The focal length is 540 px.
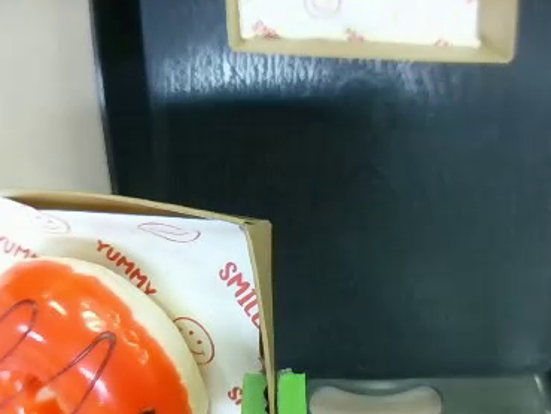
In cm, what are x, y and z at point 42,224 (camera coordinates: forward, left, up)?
(14.1, 6.5, -0.4)

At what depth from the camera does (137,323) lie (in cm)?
13.3

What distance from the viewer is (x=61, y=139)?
30.3 cm

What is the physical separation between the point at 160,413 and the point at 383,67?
20.3cm

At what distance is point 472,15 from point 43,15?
0.763 feet

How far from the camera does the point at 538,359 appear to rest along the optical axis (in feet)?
1.010

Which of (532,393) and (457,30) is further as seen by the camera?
(532,393)

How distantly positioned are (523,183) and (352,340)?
13.6 cm

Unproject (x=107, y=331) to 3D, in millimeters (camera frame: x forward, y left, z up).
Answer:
(130, 43, -31)

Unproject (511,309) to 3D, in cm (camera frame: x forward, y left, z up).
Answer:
(29.9, -14.2, -5.9)

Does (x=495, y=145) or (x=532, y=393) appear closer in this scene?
(x=495, y=145)

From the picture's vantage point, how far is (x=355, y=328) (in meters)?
0.314

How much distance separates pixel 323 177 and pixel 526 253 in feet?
0.411

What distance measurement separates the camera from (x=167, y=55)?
0.278 metres

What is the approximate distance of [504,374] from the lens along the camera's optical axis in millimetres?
313

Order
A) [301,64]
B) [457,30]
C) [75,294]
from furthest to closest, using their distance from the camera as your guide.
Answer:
[301,64]
[457,30]
[75,294]

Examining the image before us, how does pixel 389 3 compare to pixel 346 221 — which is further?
pixel 346 221

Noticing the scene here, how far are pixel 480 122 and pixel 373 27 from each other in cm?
7.6

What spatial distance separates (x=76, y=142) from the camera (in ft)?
0.993

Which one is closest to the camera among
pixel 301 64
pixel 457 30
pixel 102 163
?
pixel 457 30

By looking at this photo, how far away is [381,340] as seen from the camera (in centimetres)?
31.5

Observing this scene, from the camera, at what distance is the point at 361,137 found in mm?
281

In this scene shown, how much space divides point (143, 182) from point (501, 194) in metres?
0.197
